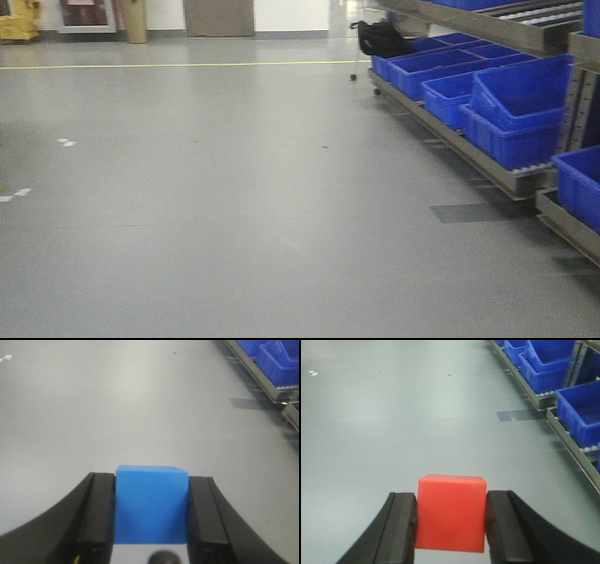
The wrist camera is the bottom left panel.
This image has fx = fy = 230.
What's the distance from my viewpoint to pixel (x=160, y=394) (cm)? roughly 180.3 cm
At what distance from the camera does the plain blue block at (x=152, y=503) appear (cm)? roughly 10.5 cm
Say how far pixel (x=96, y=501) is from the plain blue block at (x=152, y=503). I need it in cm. roughly 2.8 cm
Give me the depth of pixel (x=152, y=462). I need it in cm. roughly 133.6 cm
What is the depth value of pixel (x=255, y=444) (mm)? roughly 1577 mm
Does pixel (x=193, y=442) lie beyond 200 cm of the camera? no
